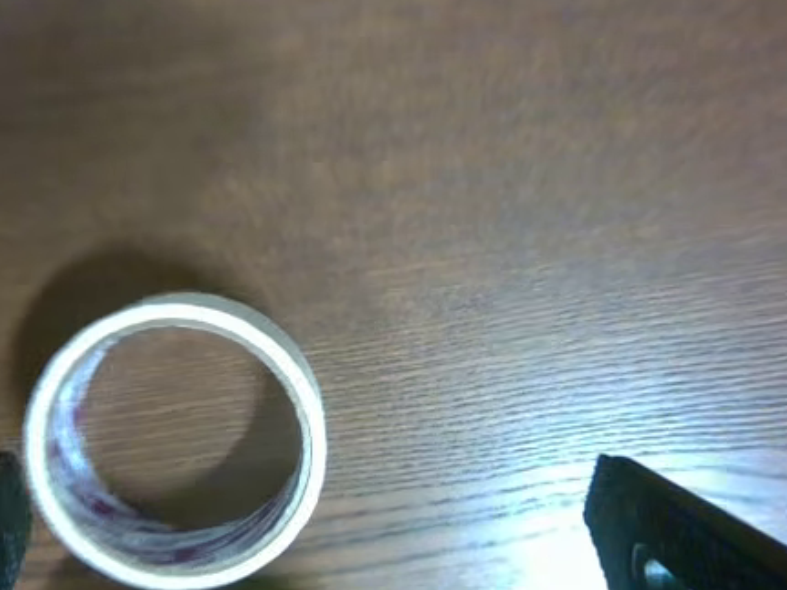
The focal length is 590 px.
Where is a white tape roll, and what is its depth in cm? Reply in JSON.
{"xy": [154, 558], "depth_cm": 18.7}
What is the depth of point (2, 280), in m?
0.197
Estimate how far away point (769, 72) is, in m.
0.193
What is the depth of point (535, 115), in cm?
19.3
